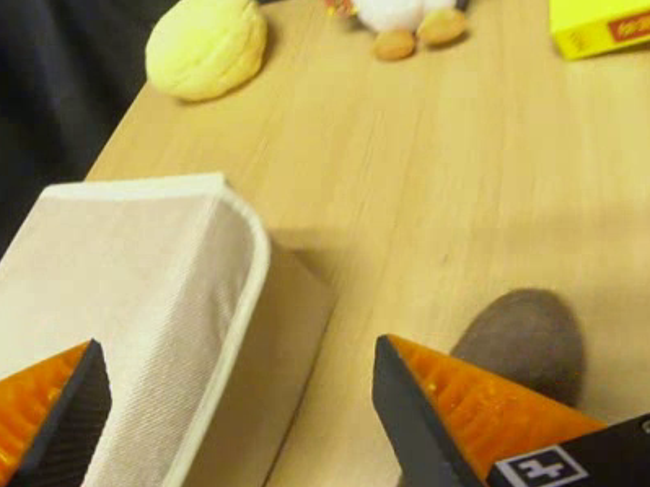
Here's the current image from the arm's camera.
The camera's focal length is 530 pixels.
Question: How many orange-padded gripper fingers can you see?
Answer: I can see two orange-padded gripper fingers.

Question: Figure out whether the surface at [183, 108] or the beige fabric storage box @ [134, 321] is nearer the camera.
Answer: the beige fabric storage box @ [134, 321]

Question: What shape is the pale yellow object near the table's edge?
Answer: It is roughly round, like a ball.

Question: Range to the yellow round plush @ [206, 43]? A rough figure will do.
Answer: 60 cm

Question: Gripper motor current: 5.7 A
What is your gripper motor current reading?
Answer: 5.7 A

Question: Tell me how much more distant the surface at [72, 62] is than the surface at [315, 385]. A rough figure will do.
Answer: 54 cm

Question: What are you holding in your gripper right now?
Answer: Nothing, the gripper is empty.

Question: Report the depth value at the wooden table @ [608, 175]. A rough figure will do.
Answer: 38 cm

